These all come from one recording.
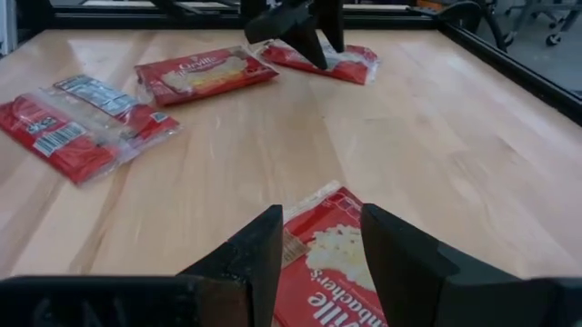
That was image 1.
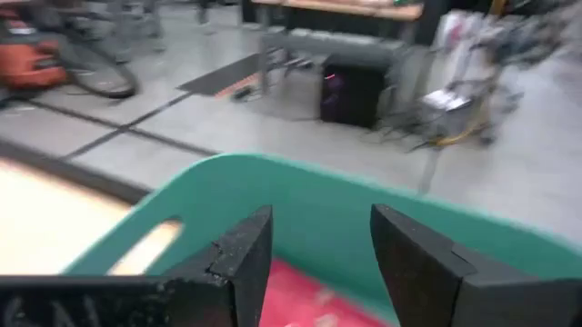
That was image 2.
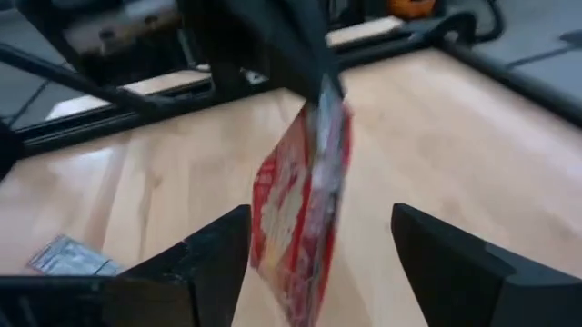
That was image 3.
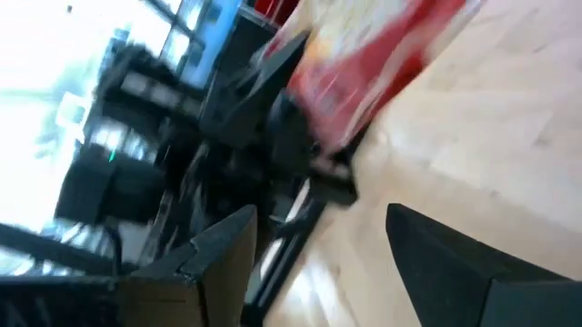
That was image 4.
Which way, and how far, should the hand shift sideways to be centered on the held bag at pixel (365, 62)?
Probably 2.1 centimetres to the right.
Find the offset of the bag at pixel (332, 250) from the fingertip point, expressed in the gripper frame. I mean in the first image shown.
1.5 centimetres to the right, 6.2 centimetres down and 6.3 centimetres forward to reach the bag at pixel (332, 250).
